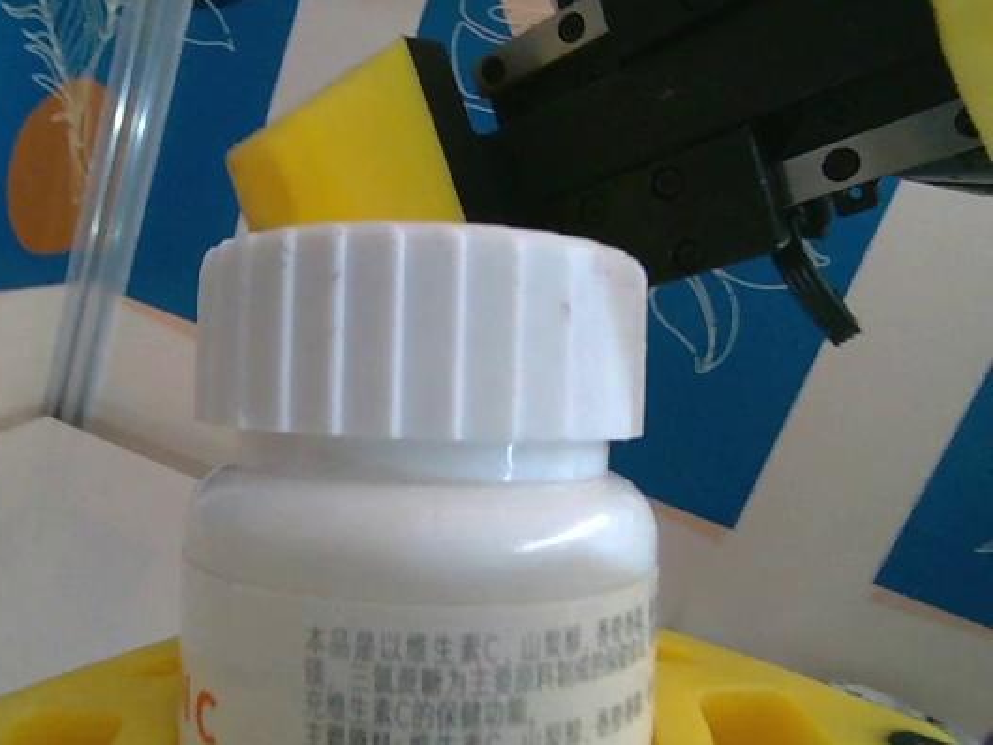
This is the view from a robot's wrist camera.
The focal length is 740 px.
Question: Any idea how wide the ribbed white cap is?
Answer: 1.5 cm.

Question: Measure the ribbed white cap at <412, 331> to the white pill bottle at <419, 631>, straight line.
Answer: 2.1 cm.

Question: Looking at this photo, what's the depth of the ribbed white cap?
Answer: 5.2 cm.

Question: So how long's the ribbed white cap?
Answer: 3.8 cm.

